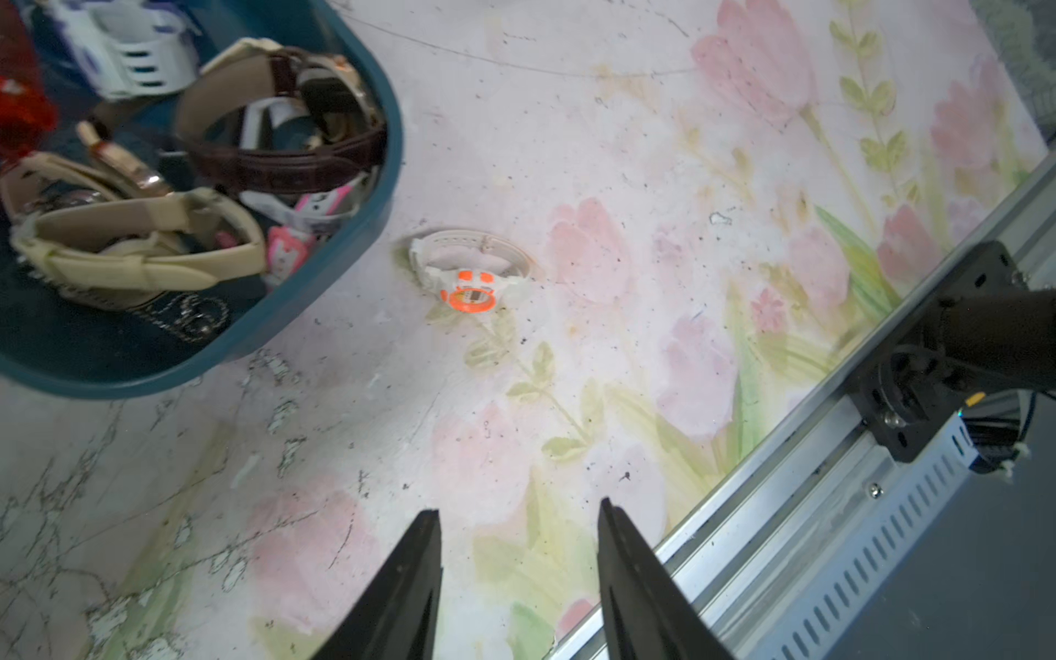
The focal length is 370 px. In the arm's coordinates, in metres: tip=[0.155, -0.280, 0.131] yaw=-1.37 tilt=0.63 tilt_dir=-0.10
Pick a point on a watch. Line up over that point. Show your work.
Watch: at (465, 274)
Where the gripper would land: (475, 443)
Gap right in the image ≈ -0.010 m
Gap up in the image ≈ 0.084 m
Image right, in the arm's axes = (cos(yaw), sin(yaw)) = (cos(-1.37), sin(-1.37)) = (0.199, -0.980)
Image up, in the arm's axes = (-sin(yaw), cos(yaw)) = (0.980, 0.199)
Move = gap right * image right + gap up * image up = -0.010 * (0.199, -0.980) + 0.084 * (0.980, 0.199) = (0.080, 0.027) m
Target = tip + move = (0.155, -0.280) + (0.080, 0.027) = (0.235, -0.253) m
Length of the move = sqrt(0.080^2 + 0.027^2) = 0.084 m
Lined up already (within 0.02 m)? 0.084 >= 0.02, so no
